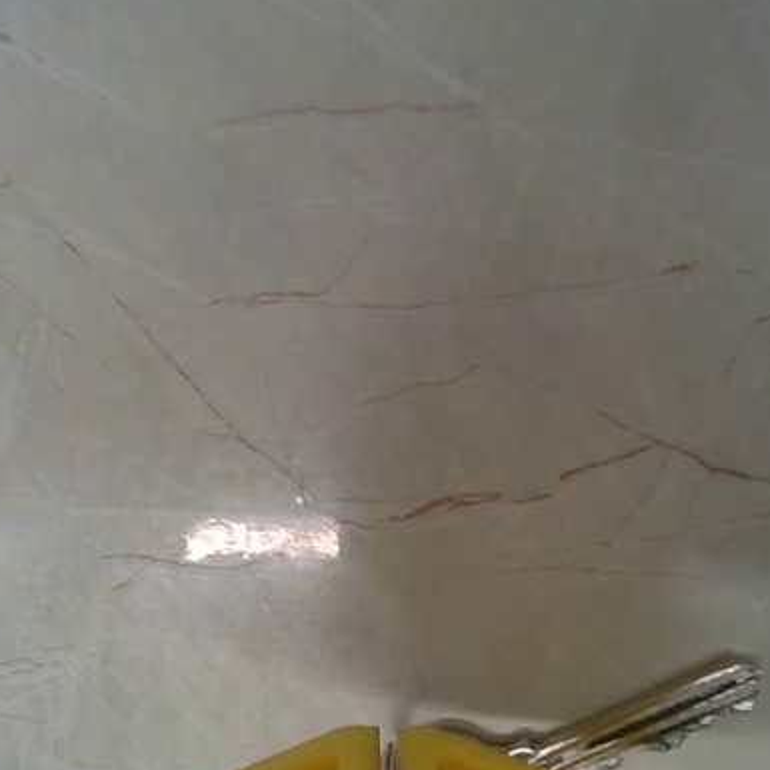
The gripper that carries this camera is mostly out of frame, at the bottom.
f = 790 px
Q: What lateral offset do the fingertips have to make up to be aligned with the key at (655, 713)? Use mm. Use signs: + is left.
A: -31
